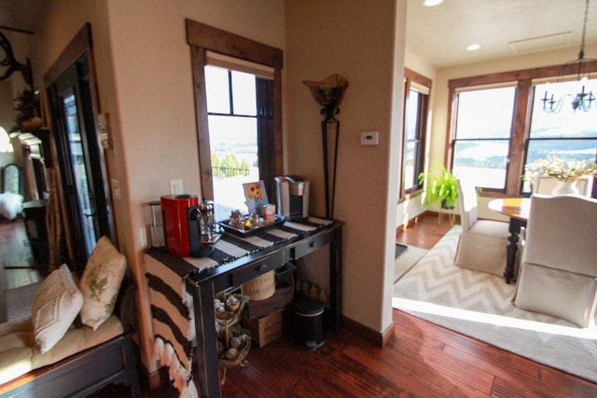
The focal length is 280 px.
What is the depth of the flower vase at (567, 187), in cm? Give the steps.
Opposite edges: (551, 192), (580, 192)
True span ≈ 26.6 cm
Span in pixels = 580 − 551 = 29 px
Distance from the camera = focal length × true span ÷ span in pixels = 280 × 26.6 ÷ 29 = 256.8 cm
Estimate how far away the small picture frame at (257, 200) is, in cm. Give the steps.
Opposite edges: (253, 181), (259, 215)
True span ≈ 24.8 cm
Span in pixels = √((259 − 253)² + (215 − 181)²) = 35 px
Distance from the camera = focal length × true span ÷ span in pixels = 280 × 24.8 ÷ 35 = 198.4 cm
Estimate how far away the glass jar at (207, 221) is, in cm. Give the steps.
Opposite edges: (206, 200), (209, 243)
True span ≈ 25.2 cm
Span in pixels = √((209 − 206)² + (243 − 200)²) = 43 px
Distance from the camera = focal length × true span ÷ span in pixels = 280 × 25.2 ÷ 43 = 164.1 cm
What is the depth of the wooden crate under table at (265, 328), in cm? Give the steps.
Opposite edges: (248, 330), (283, 317)
True span ≈ 27.4 cm
Span in pixels = √((283 − 248)² + (330 − 317)²) = 37 px
Distance from the camera = focal length × true span ÷ span in pixels = 280 × 27.4 ÷ 37 = 207.4 cm
